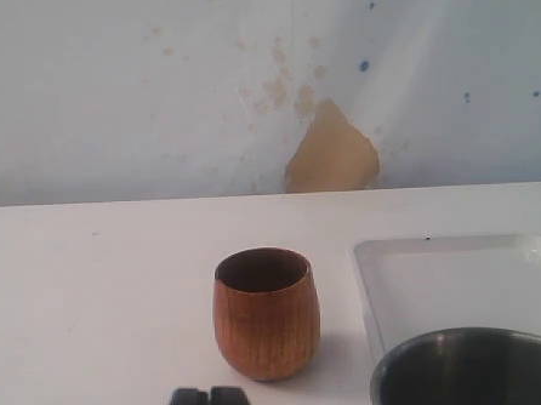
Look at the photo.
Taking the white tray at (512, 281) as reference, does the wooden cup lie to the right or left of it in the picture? left
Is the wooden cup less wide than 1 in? no
